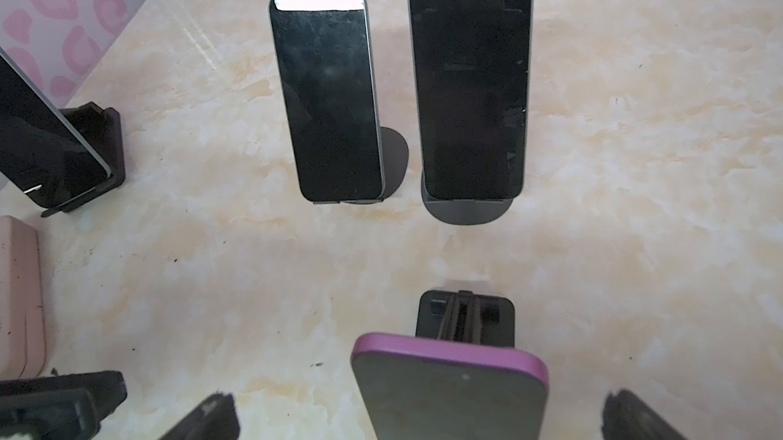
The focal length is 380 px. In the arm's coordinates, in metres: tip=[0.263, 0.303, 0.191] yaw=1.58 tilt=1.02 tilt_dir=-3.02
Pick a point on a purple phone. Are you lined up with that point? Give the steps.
Purple phone: pixel (450, 421)
Going straight down, the gripper lands at: (445, 424)
Gap right in the picture ≈ 0.002 m
Gap up in the picture ≈ 0.001 m
Picture right, in the arm's axes = (cos(yaw), sin(yaw)) = (cos(1.58), sin(1.58)) = (-0.009, 1.000)
Picture up, in the arm's axes = (-sin(yaw), cos(yaw)) = (-1.000, -0.009)
Move = gap right · picture right + gap up · picture up = 0.002 · (-0.009, 1.000) + 0.001 · (-1.000, -0.009) = (-0.001, 0.002) m
New position = tip + move = (0.263, 0.303) + (-0.001, 0.002) = (0.262, 0.305) m
Length of the move = √((-0.001)² + 0.002²) = 0.002 m
Lined up (within 0.02 m)? 0.002 < 0.02, so yes
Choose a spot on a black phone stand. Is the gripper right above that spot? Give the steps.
Black phone stand: pixel (464, 321)
Going straight down, the gripper lands at: (445, 424)
Gap right in the picture ≈ 0.007 m
Gap up in the picture ≈ 0.055 m
Picture right, in the arm's axes = (cos(yaw), sin(yaw)) = (cos(1.58), sin(1.58)) = (-0.009, 1.000)
Picture up, in the arm's axes = (-sin(yaw), cos(yaw)) = (-1.000, -0.009)
Move = gap right · picture right + gap up · picture up = 0.007 · (-0.009, 1.000) + 0.055 · (-1.000, -0.009) = (-0.055, 0.007) m
New position = tip + move = (0.263, 0.303) + (-0.055, 0.007) = (0.208, 0.310) m
Length of the move = √((-0.055)² + 0.007²) = 0.055 m
Lined up (within 0.02 m)? 0.055 ≥ 0.02, so no
